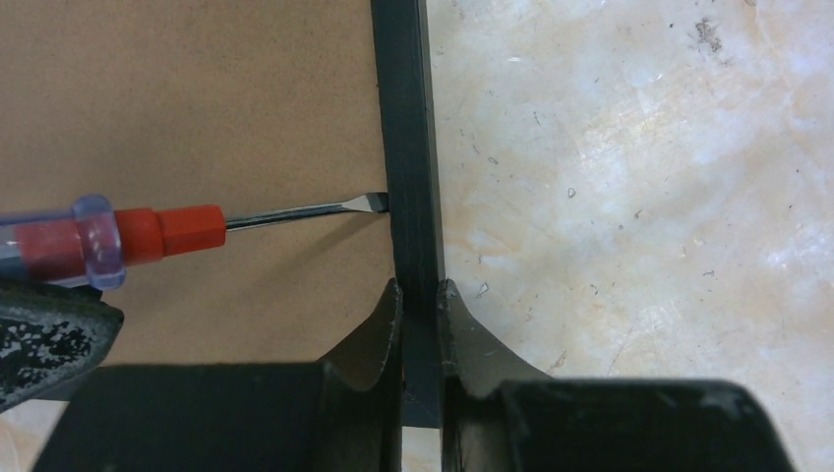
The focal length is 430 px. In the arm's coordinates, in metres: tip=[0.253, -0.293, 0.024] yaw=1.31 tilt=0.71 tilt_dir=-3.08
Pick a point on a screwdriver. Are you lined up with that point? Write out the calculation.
Screwdriver: pixel (71, 248)
Where the gripper would land if it went straight down: (424, 290)
Offset right in the picture ≈ -0.052 m
Offset up in the picture ≈ 0.029 m
Picture right, in the arm's axes = (cos(yaw), sin(yaw)) = (cos(1.31), sin(1.31)) = (0.258, 0.966)
Picture up, in the arm's axes = (-sin(yaw), cos(yaw)) = (-0.966, 0.258)
Move = offset right × picture right + offset up × picture up = -0.052 × (0.258, 0.966) + 0.029 × (-0.966, 0.258) = (-0.041, -0.043) m
New position = tip + move = (0.253, -0.293) + (-0.041, -0.043) = (0.212, -0.336) m
Length of the move = √((-0.041)² + (-0.043)²) = 0.059 m
Lined up (within 0.02 m)? 0.059 ≥ 0.02, so no
